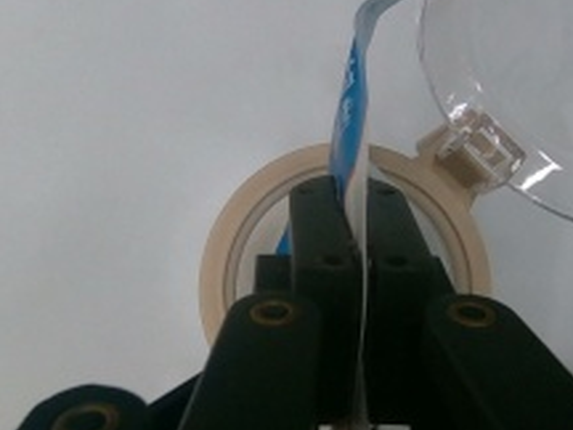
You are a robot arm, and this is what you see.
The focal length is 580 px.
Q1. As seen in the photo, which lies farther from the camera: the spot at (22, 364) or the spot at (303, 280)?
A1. The spot at (22, 364)

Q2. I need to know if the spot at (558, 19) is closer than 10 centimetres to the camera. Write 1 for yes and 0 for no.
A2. 0

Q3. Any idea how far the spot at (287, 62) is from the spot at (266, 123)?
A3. About 2.9 centimetres

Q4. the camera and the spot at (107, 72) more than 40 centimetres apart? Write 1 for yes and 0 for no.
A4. 0

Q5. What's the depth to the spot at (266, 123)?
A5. About 25.2 centimetres

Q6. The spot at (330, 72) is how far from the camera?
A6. About 25.7 centimetres

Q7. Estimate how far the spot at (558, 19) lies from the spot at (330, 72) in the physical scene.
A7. About 11.4 centimetres

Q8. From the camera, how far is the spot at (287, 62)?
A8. About 25.6 centimetres

